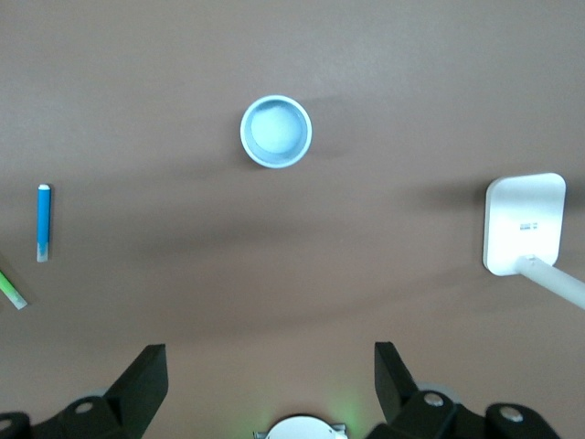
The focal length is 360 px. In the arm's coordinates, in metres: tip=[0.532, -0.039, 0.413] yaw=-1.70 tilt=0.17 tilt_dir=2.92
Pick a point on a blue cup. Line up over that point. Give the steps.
Blue cup: pixel (275, 128)
Where the gripper would land: (289, 183)
Error right in the image ~ -0.019 m
Error up in the image ~ 0.086 m
Image right, in the arm's axes = (cos(yaw), sin(yaw)) = (cos(-1.70), sin(-1.70)) = (-0.129, -0.992)
Image up, in the arm's axes = (-sin(yaw), cos(yaw)) = (0.992, -0.129)
Move = error right * image right + error up * image up = -0.019 * (-0.129, -0.992) + 0.086 * (0.992, -0.129) = (0.088, 0.008) m
Goal = tip + move = (0.532, -0.039) + (0.088, 0.008) = (0.620, -0.031) m
Length of the move = sqrt(0.088**2 + 0.008**2) = 0.088 m
Lined up before moving (within 0.02 m)? 0.088 >= 0.02, so no
